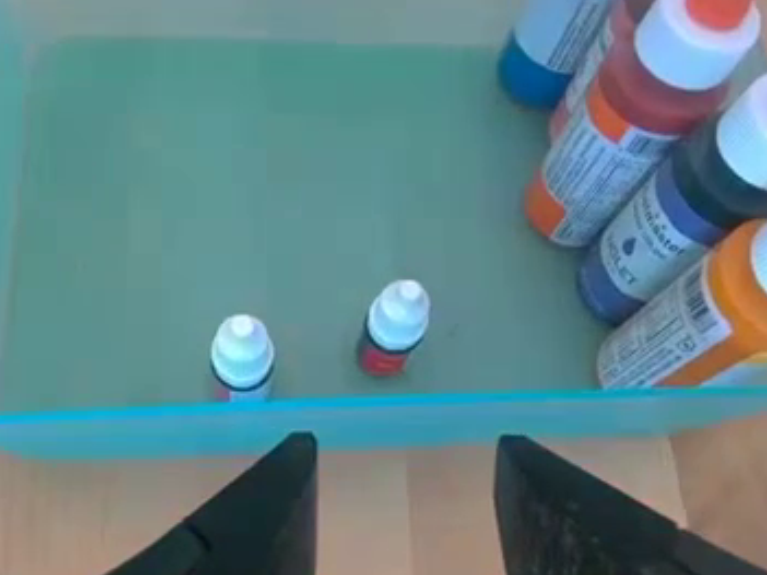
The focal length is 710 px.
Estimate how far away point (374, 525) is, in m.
0.222
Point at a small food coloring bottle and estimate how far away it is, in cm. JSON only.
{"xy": [396, 320], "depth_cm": 20.5}
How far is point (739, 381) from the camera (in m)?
0.194
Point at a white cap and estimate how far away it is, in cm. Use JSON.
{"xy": [241, 348], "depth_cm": 19.4}
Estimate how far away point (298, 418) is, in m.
0.178
